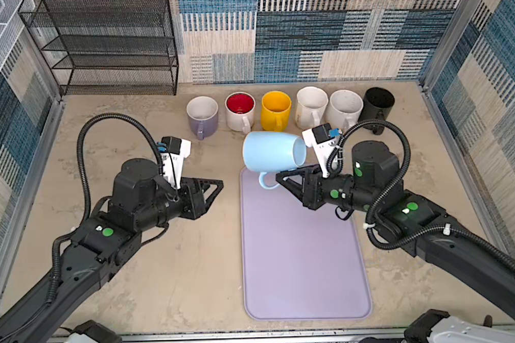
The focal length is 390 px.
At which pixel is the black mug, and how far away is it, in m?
(378, 101), 1.070 m
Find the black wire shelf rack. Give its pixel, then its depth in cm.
(98, 37), 112.4 cm
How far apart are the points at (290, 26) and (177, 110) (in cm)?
41.4
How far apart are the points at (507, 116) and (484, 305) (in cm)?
59.9
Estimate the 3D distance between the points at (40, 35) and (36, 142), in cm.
31.4
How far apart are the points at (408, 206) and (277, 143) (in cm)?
25.4
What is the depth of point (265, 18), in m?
1.095
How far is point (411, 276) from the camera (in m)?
0.859
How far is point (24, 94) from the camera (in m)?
1.098
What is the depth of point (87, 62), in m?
1.191
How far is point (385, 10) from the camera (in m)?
1.077
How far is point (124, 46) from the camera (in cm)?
115.5
